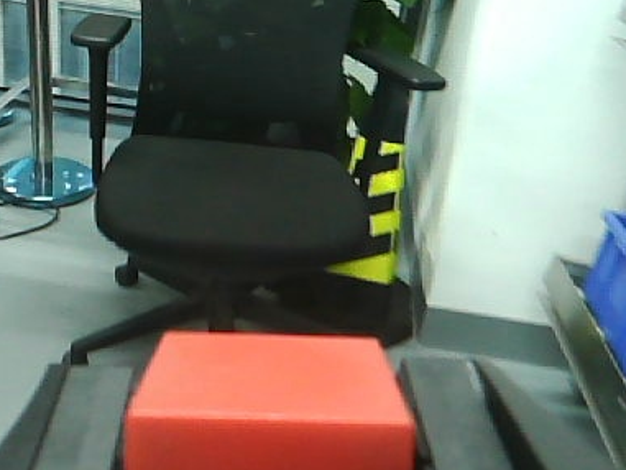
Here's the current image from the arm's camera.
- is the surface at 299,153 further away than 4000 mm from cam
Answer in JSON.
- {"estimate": false}
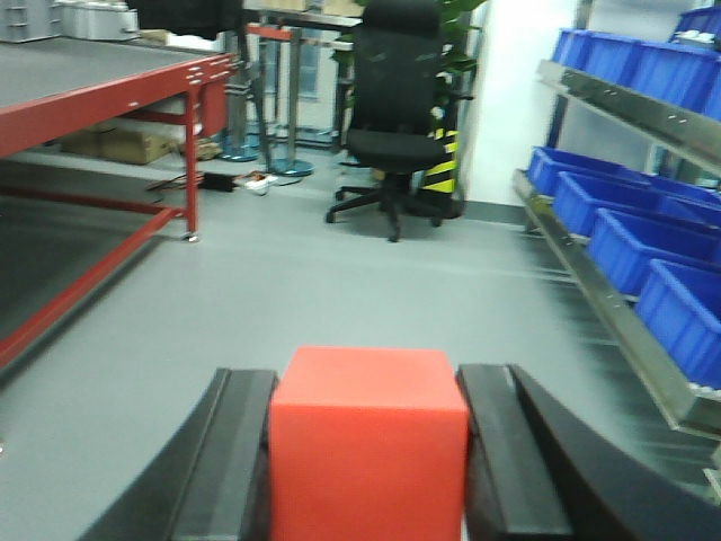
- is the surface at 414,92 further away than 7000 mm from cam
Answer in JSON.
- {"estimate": false}
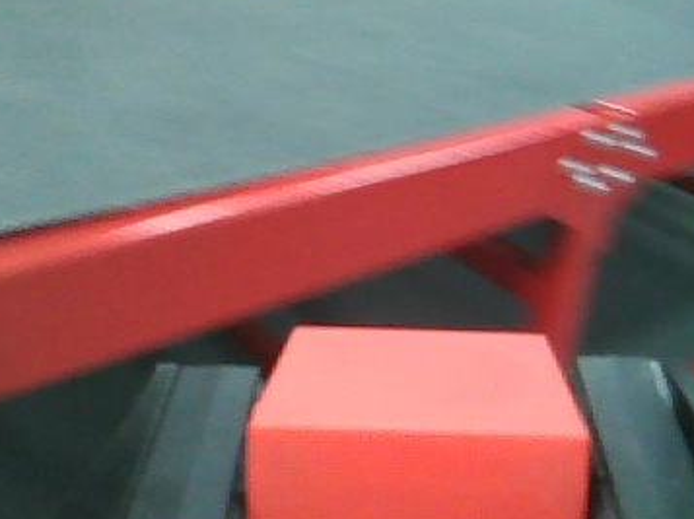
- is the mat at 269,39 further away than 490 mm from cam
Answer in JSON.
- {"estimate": true}
